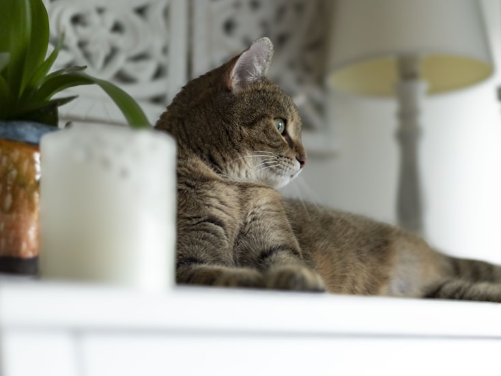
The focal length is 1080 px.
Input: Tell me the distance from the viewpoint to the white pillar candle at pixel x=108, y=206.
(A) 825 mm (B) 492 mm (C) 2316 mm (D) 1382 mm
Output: A
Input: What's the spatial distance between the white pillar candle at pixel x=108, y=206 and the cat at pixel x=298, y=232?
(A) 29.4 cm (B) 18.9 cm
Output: A
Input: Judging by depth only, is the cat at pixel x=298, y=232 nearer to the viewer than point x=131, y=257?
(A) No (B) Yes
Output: A
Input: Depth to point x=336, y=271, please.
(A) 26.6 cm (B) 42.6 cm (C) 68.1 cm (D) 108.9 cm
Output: D
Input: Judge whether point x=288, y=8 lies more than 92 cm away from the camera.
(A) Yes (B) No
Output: A
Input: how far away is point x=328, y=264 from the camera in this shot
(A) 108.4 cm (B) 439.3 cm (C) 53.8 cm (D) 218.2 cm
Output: A
